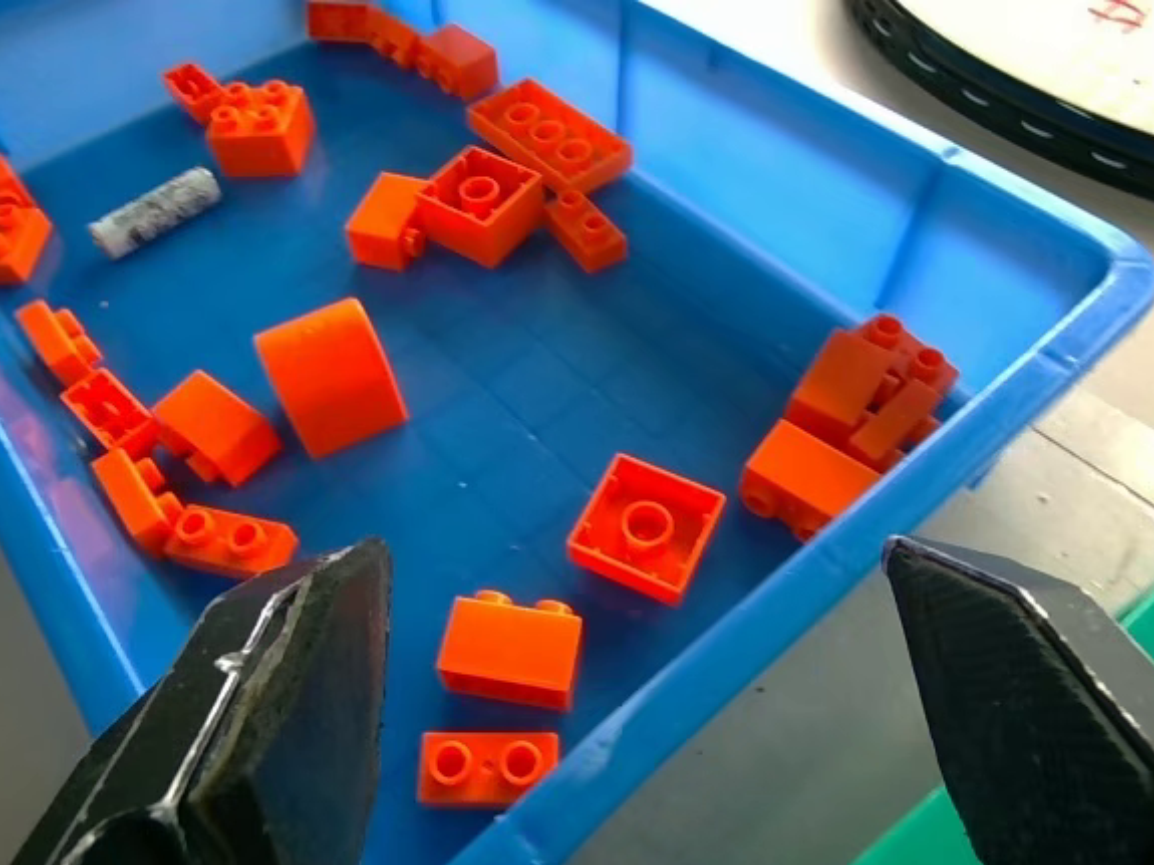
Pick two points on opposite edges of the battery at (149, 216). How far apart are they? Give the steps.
Real size ≈ 4.7 cm
Edge pixels: (97, 245), (215, 180)
Size in pixels = √((215 − 97)² + (245 − 180)²) = 135 px
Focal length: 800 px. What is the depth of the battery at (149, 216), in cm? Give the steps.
Depth = focal length × real size ÷ size in pixels = 800 × 4.7 ÷ 135 = 27.9 cm
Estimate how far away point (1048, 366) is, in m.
0.169
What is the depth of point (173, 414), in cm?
22.0
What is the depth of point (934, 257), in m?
0.211
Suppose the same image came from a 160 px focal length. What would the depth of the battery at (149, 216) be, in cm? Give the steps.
Depth = focal length × real size ÷ size in pixels = 160 × 4.7 ÷ 135 = 5.6 cm
